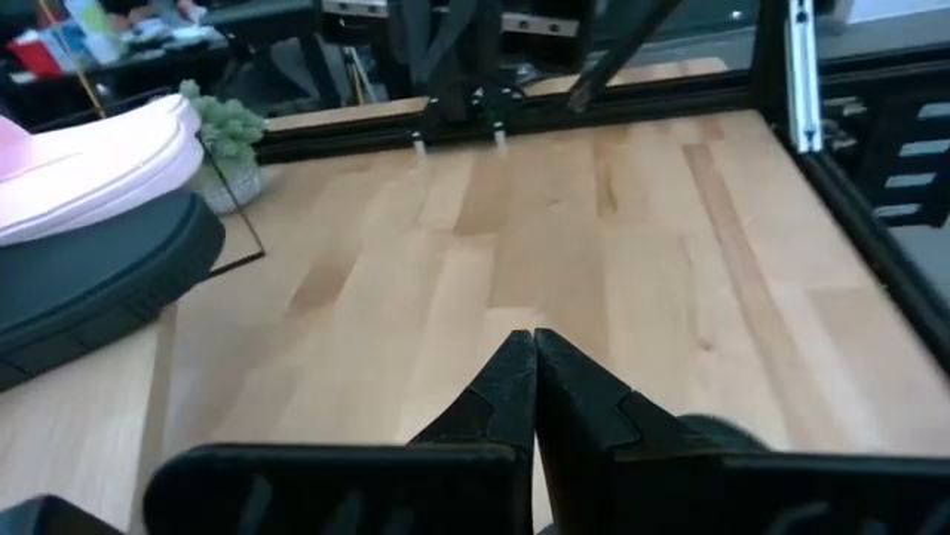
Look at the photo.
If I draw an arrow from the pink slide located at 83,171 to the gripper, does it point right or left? right
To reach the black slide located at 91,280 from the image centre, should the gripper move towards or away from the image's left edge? towards
